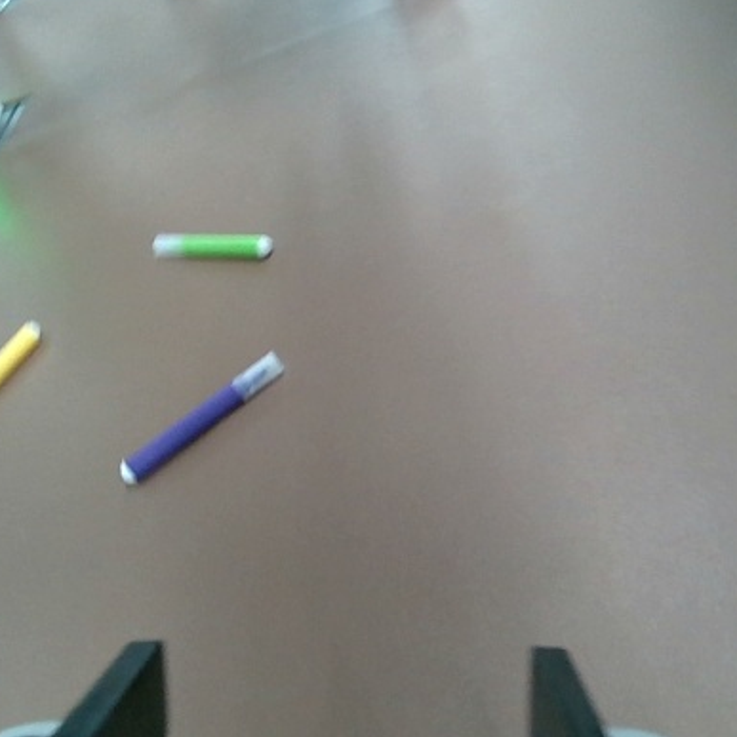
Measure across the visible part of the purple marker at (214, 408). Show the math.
True size ≈ 13.4 cm
Edges: (122, 478), (279, 361)
Size in the image = sqrt((279 - 122)^2 + (478 - 361)^2) = 196 px
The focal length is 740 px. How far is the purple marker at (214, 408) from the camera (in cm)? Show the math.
Depth = focal length * true size / size in the image = 740 * 13.4 / 196 = 50.6 cm
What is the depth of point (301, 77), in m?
0.819
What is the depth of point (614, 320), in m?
0.453
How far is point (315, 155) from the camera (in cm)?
70.3
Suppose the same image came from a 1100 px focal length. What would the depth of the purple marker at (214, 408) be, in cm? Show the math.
Depth = focal length * true size / size in the image = 1100 * 13.4 / 196 = 75.2 cm
